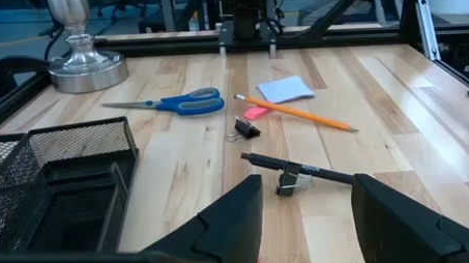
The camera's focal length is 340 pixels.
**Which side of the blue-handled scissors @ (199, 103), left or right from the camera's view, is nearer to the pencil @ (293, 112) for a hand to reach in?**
right

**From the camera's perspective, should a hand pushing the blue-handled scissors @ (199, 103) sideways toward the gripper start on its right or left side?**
left

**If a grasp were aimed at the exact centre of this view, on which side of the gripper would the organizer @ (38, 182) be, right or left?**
left

